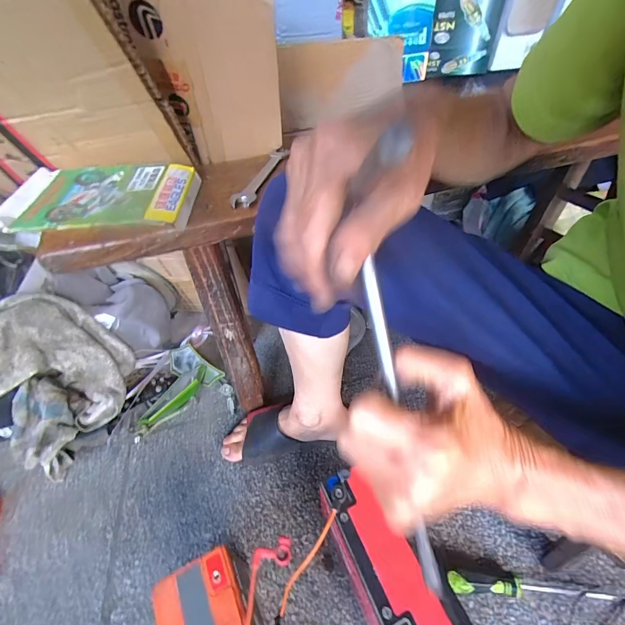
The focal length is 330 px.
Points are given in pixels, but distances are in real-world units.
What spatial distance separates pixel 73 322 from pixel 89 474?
26.5cm

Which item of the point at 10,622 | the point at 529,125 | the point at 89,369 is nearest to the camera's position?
the point at 529,125

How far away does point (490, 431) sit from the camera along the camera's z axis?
0.198 metres

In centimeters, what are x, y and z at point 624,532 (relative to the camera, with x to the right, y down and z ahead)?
(17.0, 12.0, 18.2)

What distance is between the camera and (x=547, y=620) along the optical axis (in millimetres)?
432

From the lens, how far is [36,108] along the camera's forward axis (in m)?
0.358

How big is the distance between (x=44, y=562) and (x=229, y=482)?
285mm

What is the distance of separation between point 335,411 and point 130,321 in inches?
16.99

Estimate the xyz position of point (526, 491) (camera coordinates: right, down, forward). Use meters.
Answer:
(0.126, 0.106, 0.197)

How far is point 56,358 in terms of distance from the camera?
60.0cm

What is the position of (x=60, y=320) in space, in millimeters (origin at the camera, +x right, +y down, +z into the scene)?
(-431, 13, 570)

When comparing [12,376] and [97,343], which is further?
[97,343]

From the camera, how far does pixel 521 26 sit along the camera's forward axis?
26.82 inches

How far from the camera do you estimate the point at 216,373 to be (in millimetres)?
647

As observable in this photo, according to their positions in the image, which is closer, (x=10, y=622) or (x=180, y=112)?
(x=180, y=112)

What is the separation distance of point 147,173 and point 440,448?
412mm

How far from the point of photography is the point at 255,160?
0.459m

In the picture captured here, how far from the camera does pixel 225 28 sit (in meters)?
0.366

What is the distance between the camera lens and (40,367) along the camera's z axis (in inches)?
22.28

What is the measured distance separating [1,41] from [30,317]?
394 millimetres

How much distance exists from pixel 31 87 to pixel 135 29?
4.75 inches

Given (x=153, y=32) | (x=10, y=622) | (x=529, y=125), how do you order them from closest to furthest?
(x=529, y=125), (x=153, y=32), (x=10, y=622)

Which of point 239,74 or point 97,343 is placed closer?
point 239,74
